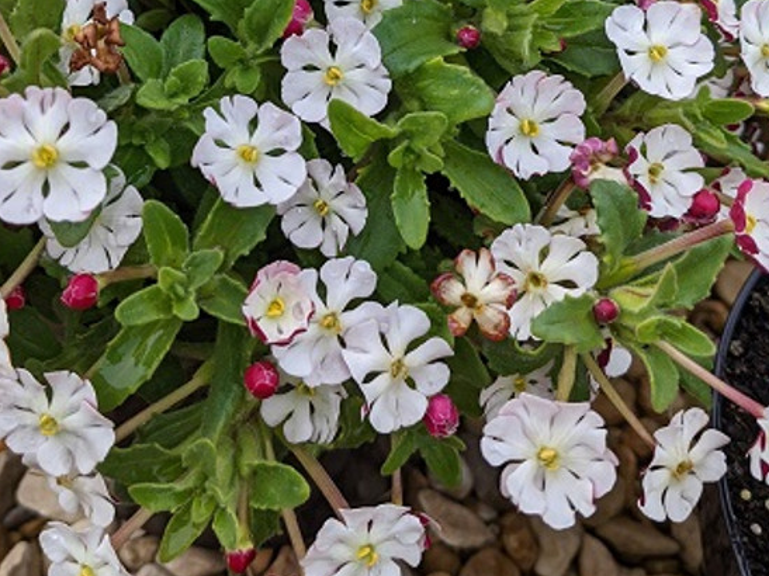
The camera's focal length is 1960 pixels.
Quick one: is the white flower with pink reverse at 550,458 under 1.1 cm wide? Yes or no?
no

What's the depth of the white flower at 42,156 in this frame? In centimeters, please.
approx. 36.3 cm

